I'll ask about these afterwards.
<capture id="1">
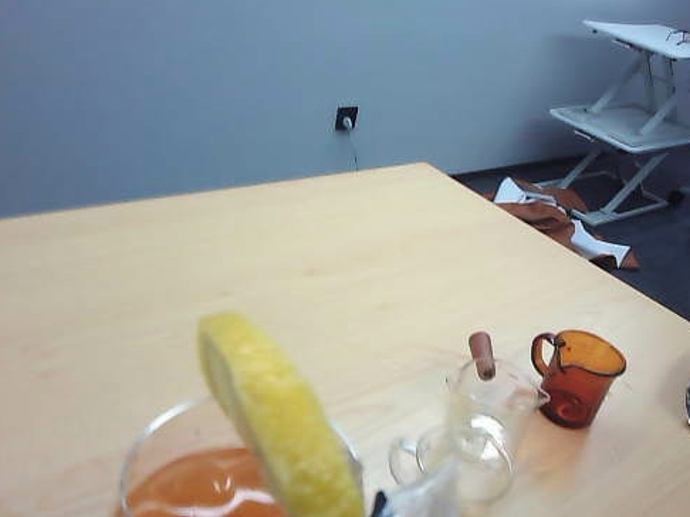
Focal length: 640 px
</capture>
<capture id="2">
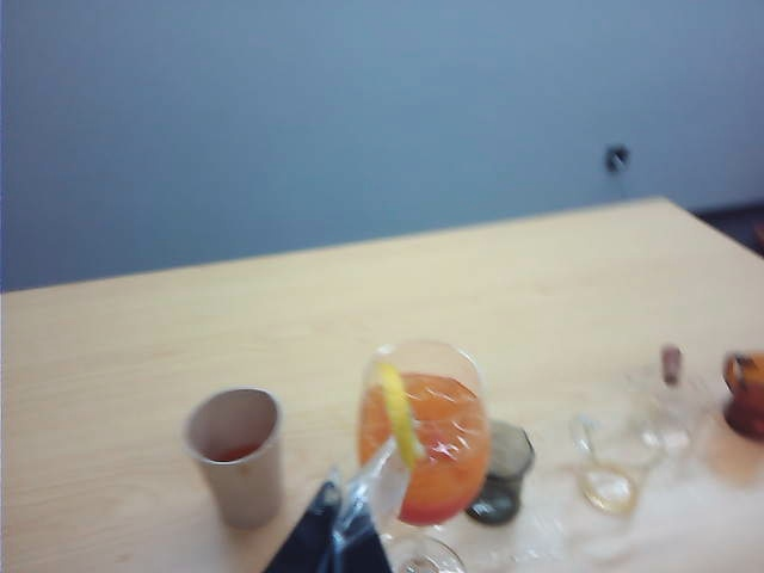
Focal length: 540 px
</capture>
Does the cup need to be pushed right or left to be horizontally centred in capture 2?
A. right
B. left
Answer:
A
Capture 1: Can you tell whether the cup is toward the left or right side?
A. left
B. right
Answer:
B
